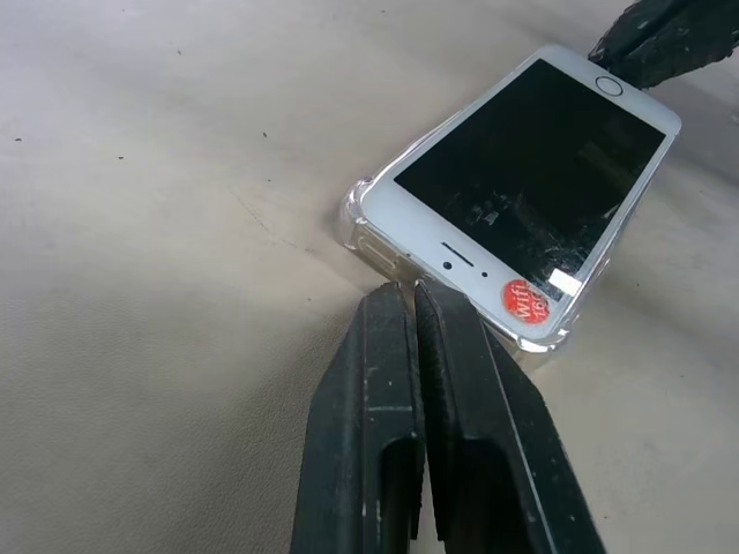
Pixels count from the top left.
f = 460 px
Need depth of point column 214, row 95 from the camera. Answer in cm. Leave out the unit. 13.1
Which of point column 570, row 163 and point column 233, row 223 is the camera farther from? point column 570, row 163
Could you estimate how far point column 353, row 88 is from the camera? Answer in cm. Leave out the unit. 14.6
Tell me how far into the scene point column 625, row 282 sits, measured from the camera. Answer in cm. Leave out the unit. 13.0
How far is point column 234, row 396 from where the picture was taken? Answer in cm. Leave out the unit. 9.0
